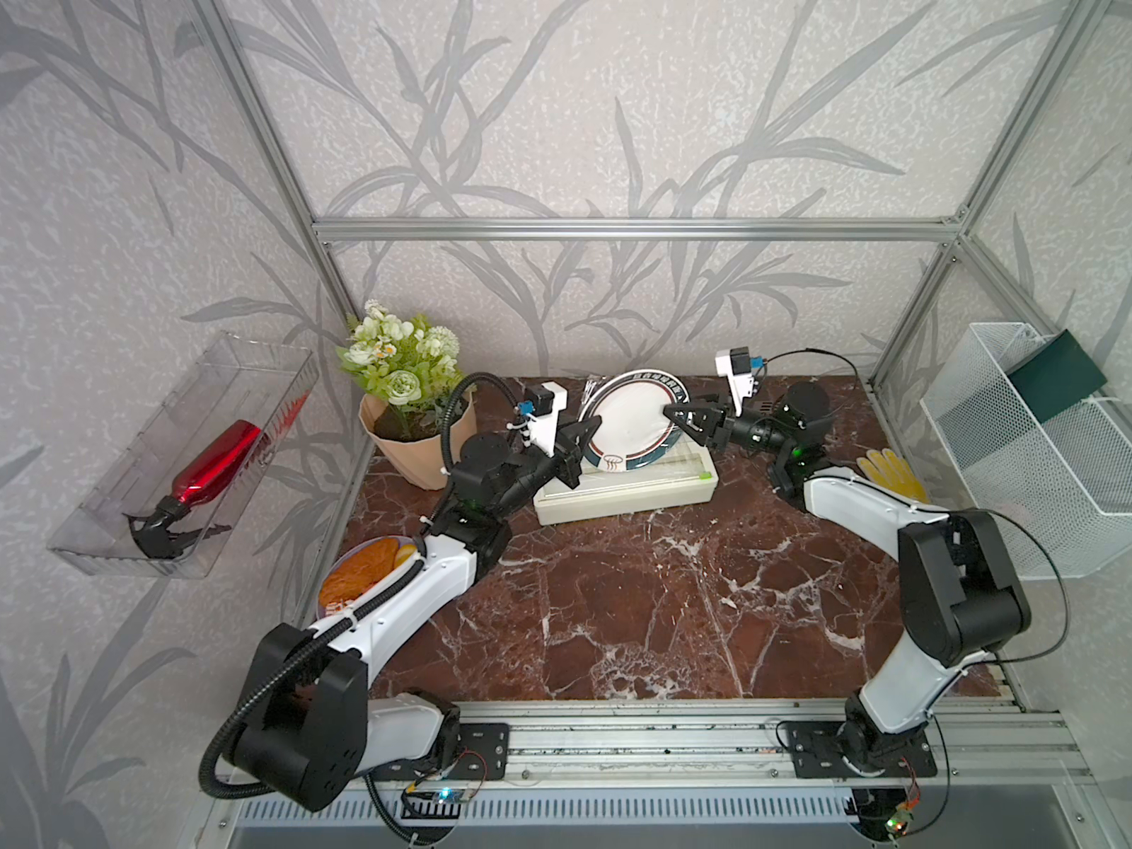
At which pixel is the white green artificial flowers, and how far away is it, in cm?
(403, 362), 86.9 cm
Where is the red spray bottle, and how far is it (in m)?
(159, 533), 0.596 m
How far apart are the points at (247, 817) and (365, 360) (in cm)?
65.6
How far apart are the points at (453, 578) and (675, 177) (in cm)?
75.4
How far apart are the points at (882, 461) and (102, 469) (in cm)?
124.7
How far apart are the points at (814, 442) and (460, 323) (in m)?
0.797
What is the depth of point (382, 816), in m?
0.695
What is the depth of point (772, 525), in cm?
99.1
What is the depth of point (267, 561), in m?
0.868
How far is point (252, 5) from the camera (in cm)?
72.4
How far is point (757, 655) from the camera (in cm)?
84.2
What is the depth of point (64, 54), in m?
0.547
